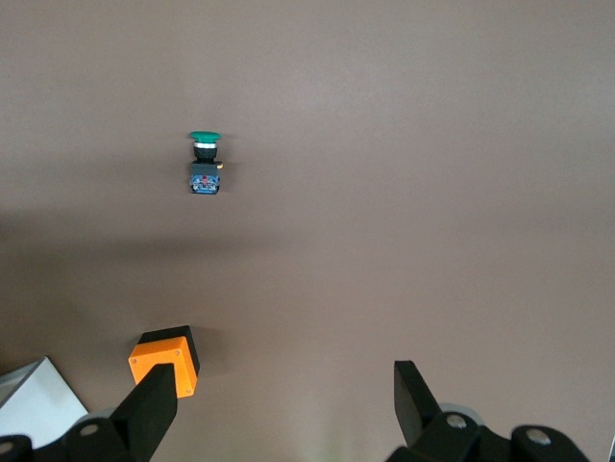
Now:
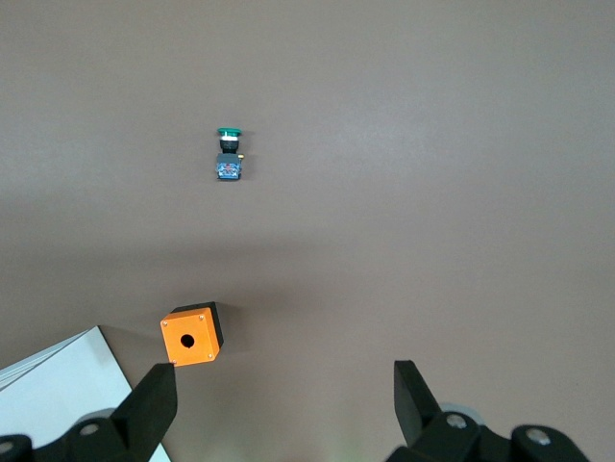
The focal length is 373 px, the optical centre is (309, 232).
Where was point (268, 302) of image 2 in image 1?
[250, 324]
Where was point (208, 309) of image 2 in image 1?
[183, 339]
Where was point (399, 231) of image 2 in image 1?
[393, 249]
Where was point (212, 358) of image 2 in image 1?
[191, 392]
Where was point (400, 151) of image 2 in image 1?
[400, 164]
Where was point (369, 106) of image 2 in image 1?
[370, 111]
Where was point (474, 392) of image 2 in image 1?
[452, 399]
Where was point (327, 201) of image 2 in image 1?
[318, 217]
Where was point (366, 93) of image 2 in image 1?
[368, 96]
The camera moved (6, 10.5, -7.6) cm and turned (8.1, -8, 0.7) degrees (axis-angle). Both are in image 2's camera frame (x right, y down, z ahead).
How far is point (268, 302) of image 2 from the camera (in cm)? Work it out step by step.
In image 1: (250, 324)
Lens distortion: small
With the camera's turn undone = (250, 324) rotated by (-8.1, 8, -0.7) degrees = (303, 381)
Parallax in y = 381 - 302 = 79 px
Pixels from centre = 381 - 232 = 149 px
Depth = (focal length * move down - pixels from centre * move ahead) / parallax = (373 * 10.5 - 149 * (-7.6)) / 79 = (3916.5 - (-1132.4)) / 79 = 5048.9 / 79 = 63.9 cm
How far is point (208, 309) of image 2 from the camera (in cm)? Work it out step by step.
In image 1: (183, 339)
Lens distortion: small
With the camera's turn undone = (183, 339) rotated by (-8.1, 8, -0.7) degrees = (236, 395)
Parallax in y = 395 - 309 = 86 px
Pixels from centre = 395 - 232 = 163 px
Depth = (focal length * move down - pixels from centre * move ahead) / parallax = (373 * 10.5 - 163 * (-7.6)) / 86 = (3916.5 - (-1238.8)) / 86 = 5155.3 / 86 = 59.9 cm
